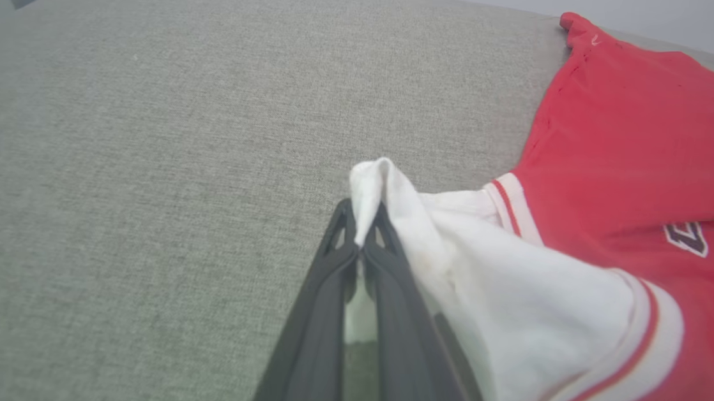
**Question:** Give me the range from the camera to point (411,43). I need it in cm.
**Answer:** 24.0 cm

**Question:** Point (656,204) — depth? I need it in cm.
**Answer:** 15.1 cm

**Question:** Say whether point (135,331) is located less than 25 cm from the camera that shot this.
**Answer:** yes

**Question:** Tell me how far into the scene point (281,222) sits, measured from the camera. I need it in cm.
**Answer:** 14.0 cm

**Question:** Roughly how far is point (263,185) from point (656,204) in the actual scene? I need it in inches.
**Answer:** 8.0 in

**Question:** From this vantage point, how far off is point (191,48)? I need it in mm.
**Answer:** 215 mm

